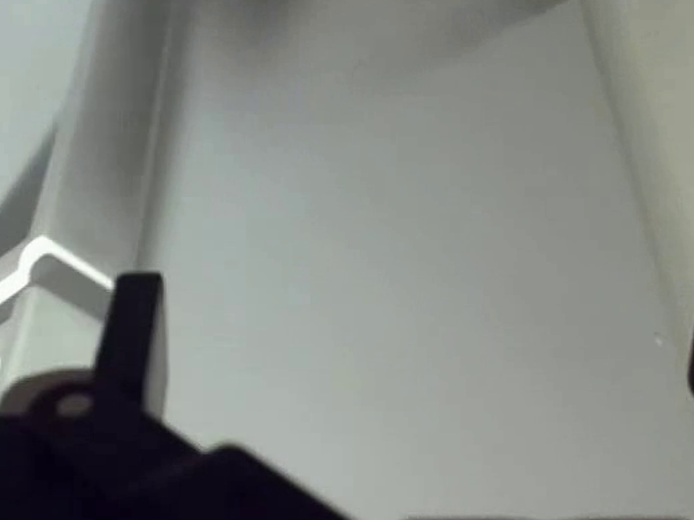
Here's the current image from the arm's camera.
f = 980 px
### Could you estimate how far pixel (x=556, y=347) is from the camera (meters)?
0.72 meters

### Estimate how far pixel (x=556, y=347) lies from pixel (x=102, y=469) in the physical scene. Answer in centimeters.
64 centimeters

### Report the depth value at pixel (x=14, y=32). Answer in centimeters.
37 centimeters

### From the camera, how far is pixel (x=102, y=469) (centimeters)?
10 centimeters

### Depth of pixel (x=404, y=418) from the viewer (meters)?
0.50 meters

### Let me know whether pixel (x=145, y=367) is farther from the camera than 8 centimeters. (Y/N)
Y

